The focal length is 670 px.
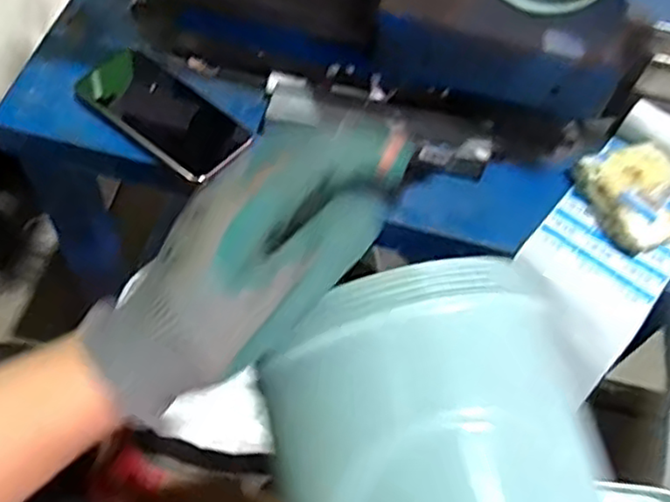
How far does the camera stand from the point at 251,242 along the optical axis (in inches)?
11.16

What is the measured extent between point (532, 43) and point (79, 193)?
0.464 m

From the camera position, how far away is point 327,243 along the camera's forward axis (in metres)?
0.266

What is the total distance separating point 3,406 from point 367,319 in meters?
0.171

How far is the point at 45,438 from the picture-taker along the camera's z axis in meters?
0.297

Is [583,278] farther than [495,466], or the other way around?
[583,278]

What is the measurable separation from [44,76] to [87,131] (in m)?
0.071

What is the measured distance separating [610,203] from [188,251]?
1.415ft

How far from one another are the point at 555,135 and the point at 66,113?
0.461 meters

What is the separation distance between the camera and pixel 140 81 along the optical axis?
0.633m

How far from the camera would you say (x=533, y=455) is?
314 mm

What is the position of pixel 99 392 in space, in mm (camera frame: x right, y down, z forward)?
(-107, 64, 295)

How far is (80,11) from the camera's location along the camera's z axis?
698 millimetres

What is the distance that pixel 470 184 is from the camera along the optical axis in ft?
2.056

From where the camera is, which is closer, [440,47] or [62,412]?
[62,412]

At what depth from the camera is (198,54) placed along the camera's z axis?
67.9 cm

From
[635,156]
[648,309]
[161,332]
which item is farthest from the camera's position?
[635,156]

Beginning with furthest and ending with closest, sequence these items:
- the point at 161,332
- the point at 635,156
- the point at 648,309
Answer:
the point at 635,156
the point at 648,309
the point at 161,332

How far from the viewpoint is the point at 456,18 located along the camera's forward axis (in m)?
0.565

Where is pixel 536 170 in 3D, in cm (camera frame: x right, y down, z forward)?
(18.6, -7.4, 64.0)

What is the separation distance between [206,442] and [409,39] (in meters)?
0.556

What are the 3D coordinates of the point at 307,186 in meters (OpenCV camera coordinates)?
(-0.012, -0.028, 0.291)
